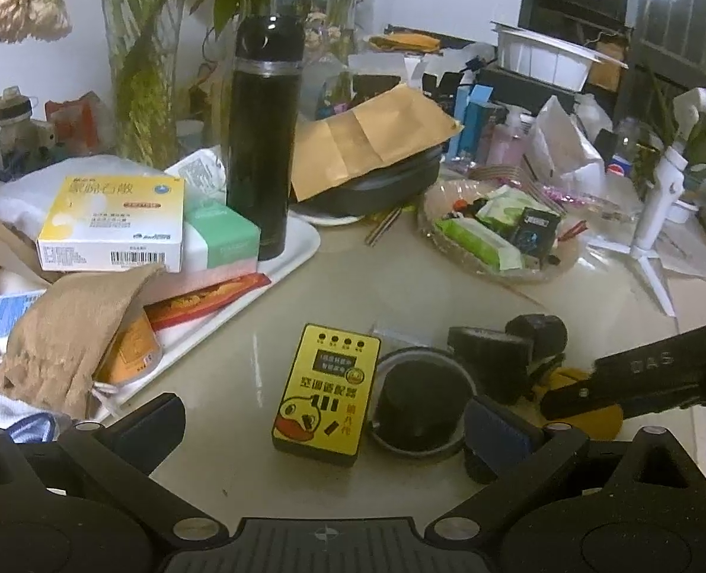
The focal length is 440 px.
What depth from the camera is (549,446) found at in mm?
87

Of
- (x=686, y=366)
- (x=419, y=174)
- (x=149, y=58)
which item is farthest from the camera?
(x=419, y=174)

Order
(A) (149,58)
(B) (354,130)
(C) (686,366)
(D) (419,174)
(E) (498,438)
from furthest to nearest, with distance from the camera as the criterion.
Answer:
(D) (419,174), (B) (354,130), (A) (149,58), (C) (686,366), (E) (498,438)

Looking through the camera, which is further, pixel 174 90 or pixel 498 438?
pixel 174 90

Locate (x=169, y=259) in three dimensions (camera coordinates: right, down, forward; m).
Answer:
(-0.132, -0.020, 0.299)

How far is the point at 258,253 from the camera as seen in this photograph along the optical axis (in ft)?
1.31

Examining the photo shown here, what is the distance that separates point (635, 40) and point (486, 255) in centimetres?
115.1

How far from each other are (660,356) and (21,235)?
45.9 centimetres

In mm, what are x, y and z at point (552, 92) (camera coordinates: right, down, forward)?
(398, -383, 744)

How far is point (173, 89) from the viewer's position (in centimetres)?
40.7

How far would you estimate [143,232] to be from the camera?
0.953ft

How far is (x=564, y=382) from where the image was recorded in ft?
0.83

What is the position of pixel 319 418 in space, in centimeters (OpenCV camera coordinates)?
(-2.0, 8.1, 26.1)

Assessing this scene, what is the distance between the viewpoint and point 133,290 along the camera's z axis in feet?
0.83

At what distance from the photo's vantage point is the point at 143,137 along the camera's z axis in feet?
1.33

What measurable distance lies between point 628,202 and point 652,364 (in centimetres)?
89.6

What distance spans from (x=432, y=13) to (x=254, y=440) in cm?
146.2

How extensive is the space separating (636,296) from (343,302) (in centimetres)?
40.9

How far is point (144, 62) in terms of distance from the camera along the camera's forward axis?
36.2cm

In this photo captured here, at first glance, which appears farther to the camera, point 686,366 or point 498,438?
point 686,366

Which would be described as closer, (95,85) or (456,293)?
(456,293)

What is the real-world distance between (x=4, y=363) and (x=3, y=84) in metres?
0.70

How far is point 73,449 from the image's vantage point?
7.6 cm
